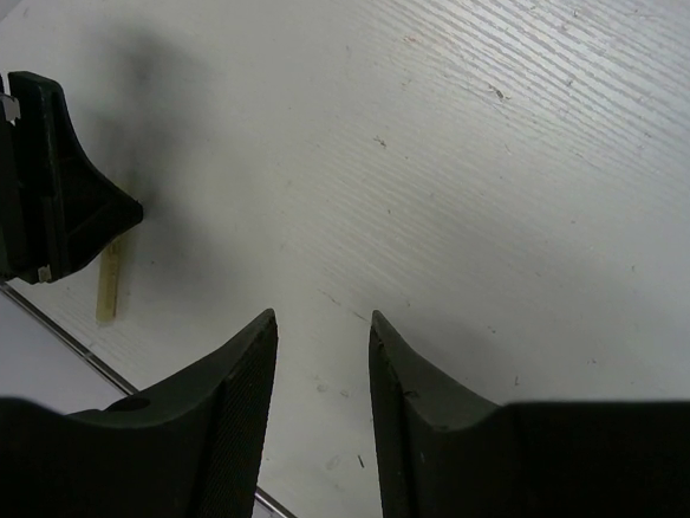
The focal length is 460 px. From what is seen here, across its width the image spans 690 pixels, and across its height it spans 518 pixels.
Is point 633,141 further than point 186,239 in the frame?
No

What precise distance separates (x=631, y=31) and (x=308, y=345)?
0.23 meters

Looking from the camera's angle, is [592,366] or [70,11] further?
[70,11]

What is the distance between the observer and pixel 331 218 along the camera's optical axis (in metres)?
0.26

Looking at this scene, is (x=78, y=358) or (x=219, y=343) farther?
(x=78, y=358)

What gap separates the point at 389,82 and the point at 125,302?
0.24 metres

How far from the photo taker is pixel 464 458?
4.6 centimetres

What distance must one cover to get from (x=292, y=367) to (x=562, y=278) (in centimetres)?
16.6

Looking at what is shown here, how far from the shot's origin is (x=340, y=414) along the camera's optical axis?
28.8 cm

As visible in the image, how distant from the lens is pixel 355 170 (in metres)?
0.25

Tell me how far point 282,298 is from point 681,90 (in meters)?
0.22

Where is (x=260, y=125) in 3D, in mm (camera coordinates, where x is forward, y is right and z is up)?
(267, -49, 76)

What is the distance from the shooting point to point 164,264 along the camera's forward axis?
311 millimetres

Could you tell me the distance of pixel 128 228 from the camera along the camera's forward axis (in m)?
0.29

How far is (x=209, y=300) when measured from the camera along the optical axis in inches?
12.00

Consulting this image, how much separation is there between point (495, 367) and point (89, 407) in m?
0.32

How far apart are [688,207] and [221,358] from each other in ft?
0.69

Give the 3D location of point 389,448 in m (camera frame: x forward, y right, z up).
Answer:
(0.084, 0.008, -0.035)

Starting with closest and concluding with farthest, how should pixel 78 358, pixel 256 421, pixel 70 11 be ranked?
pixel 256 421
pixel 70 11
pixel 78 358

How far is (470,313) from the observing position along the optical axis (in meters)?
0.25

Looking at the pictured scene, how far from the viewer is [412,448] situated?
60 millimetres

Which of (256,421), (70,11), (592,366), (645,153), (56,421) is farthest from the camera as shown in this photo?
(70,11)

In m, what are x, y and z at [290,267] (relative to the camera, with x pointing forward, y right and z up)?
(0.279, -0.033, -0.005)
